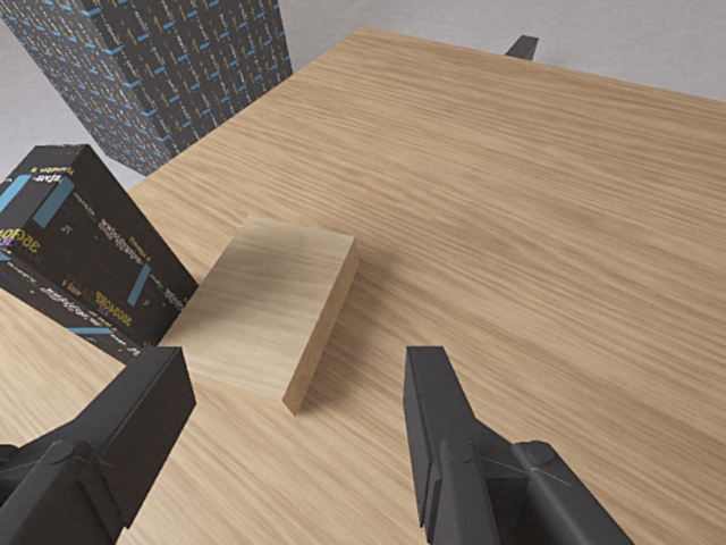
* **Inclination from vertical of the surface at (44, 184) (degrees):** 90 deg
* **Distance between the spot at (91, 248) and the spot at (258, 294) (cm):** 10 cm
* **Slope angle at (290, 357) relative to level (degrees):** 0 deg
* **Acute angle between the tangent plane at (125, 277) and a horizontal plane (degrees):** 90 deg
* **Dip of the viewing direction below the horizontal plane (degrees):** 54 deg
